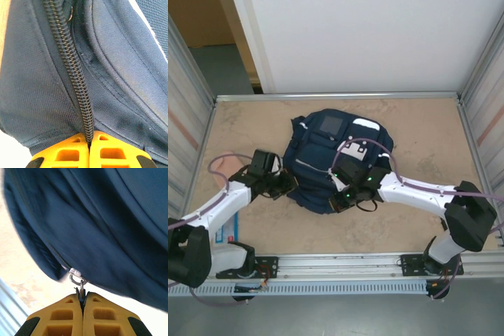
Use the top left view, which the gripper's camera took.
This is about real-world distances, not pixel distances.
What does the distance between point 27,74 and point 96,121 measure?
0.173 ft

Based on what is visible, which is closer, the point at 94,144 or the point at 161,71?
the point at 94,144

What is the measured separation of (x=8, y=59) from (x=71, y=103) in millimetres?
45

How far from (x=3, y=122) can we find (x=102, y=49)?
0.273 feet

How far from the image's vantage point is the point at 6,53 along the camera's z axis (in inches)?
3.38

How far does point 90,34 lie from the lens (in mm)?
80

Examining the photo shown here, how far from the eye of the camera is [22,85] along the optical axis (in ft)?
0.293

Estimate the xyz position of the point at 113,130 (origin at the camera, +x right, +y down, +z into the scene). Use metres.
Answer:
(0.021, 0.033, 0.104)

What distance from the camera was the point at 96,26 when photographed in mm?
79

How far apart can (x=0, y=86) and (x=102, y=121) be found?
70 millimetres

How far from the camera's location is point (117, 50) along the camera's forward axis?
0.288ft

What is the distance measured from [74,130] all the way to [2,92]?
0.052 meters

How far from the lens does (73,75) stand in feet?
0.233

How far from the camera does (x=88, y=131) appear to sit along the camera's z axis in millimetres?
79

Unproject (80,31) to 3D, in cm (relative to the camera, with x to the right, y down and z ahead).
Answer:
(-0.2, -2.9, 8.2)

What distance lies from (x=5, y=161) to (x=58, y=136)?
0.082 meters

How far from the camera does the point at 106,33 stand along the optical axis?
83mm

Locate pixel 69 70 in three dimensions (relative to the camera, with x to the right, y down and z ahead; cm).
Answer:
(-0.7, -0.6, 7.1)

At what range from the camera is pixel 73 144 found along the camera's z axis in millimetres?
74
